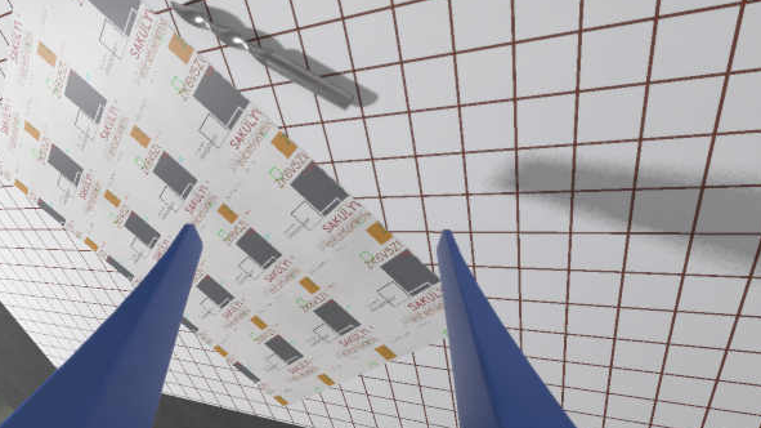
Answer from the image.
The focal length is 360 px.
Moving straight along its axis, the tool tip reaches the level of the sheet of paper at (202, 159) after 0.071 m.
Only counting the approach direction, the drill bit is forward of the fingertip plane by 0.066 m.
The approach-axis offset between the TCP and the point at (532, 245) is 0.016 m.
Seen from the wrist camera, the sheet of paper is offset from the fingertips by 0.073 m to the left.
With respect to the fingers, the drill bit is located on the left.
